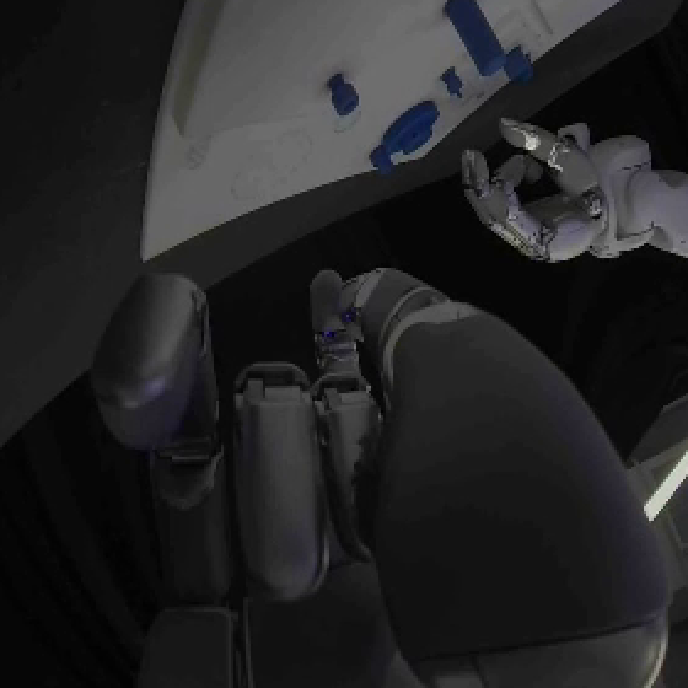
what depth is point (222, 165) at 16.7 cm
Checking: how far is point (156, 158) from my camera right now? 12.6 cm
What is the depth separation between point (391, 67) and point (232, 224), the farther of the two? 9.3 cm
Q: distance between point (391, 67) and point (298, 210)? 18.6 cm
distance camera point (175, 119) 10.5 cm
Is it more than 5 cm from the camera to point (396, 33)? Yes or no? yes
